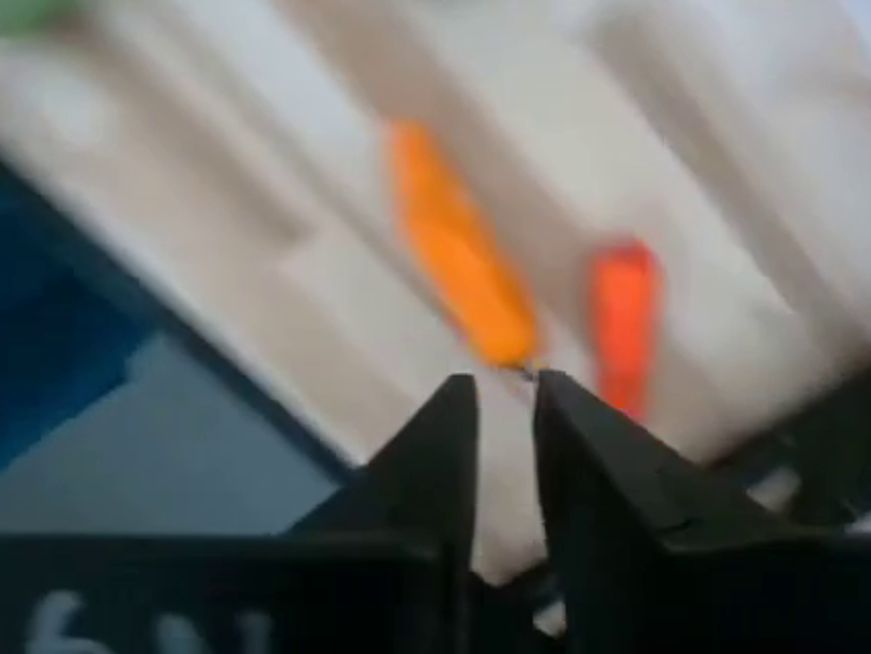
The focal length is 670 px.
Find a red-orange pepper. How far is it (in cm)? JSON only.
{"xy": [624, 329], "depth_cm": 31.7}
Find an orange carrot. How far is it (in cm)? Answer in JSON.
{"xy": [455, 255], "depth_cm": 29.2}
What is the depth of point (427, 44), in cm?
29.0
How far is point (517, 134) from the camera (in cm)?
30.3
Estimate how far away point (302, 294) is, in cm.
34.1
